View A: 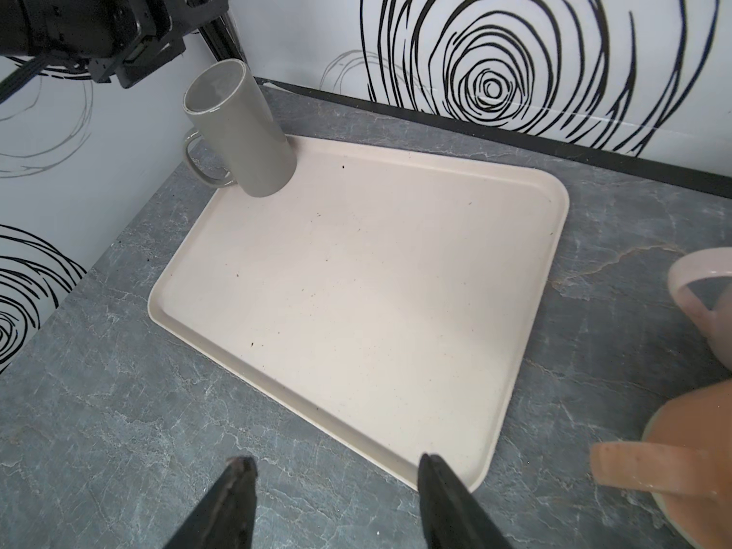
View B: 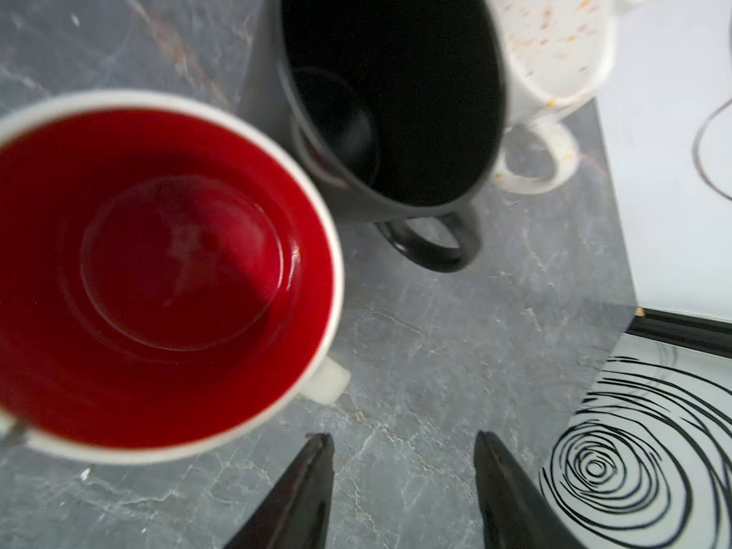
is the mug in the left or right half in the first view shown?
left
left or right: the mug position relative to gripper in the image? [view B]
left
